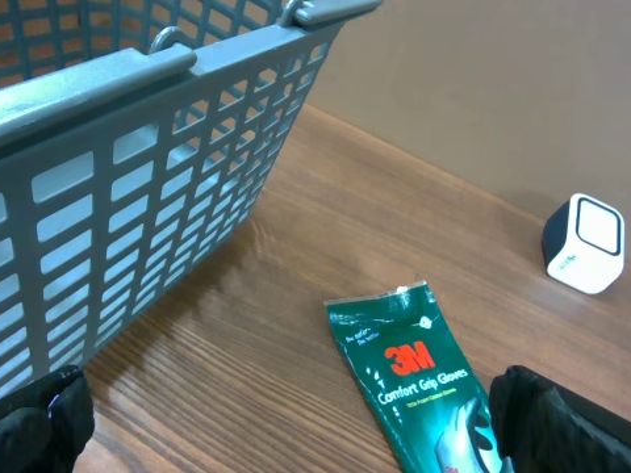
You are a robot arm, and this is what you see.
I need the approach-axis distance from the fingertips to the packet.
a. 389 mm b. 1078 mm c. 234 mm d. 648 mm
c. 234 mm
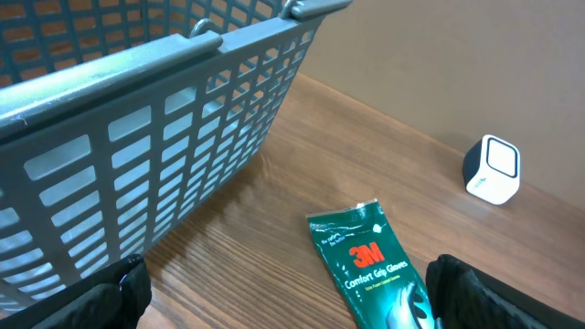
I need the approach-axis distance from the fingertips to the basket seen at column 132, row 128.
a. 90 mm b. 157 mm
a. 90 mm
